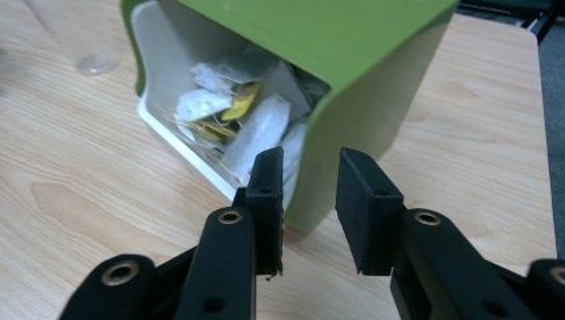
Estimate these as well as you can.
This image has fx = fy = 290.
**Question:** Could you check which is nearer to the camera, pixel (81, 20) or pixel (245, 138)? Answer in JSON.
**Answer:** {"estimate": "pixel (245, 138)"}

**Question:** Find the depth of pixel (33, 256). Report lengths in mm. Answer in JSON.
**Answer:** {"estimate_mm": 194}

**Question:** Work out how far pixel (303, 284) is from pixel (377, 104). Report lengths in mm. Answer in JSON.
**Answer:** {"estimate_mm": 120}

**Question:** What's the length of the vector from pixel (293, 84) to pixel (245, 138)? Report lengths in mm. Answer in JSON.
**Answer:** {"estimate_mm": 48}

